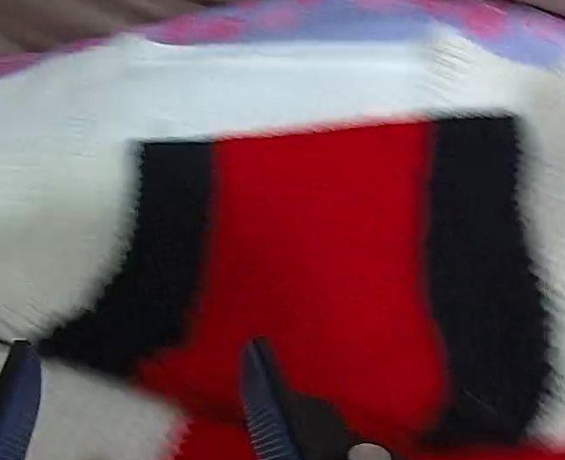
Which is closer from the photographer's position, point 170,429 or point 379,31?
point 170,429

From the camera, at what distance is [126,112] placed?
11.36 inches

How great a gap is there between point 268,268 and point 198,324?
1.42 inches

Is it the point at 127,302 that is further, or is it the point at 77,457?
the point at 127,302

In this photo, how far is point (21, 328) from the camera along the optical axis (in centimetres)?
21.9

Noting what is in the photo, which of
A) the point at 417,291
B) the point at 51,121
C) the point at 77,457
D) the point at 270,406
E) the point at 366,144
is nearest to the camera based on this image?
the point at 270,406

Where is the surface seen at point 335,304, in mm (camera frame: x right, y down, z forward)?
(21, 28, 205)

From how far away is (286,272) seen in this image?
0.716 feet

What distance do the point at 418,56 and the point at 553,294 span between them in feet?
0.499

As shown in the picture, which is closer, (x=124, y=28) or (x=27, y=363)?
(x=27, y=363)

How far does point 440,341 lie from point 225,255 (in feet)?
0.314

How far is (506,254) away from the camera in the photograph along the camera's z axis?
8.27 inches

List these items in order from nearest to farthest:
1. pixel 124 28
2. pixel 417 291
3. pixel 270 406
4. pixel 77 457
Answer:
pixel 270 406 → pixel 77 457 → pixel 417 291 → pixel 124 28

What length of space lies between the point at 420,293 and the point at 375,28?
0.193m

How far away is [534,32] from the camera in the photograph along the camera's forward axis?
317mm

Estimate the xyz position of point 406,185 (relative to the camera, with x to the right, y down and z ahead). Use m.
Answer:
(0.055, -0.019, 0.237)

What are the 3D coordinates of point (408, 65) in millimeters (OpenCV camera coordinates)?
(72, -87, 285)

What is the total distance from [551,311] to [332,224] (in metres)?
0.098

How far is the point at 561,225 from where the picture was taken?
0.699 feet

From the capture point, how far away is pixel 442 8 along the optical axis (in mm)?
334

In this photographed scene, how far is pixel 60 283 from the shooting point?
0.767ft

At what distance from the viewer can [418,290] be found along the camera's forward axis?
0.205 metres

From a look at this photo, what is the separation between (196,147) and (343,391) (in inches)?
5.64
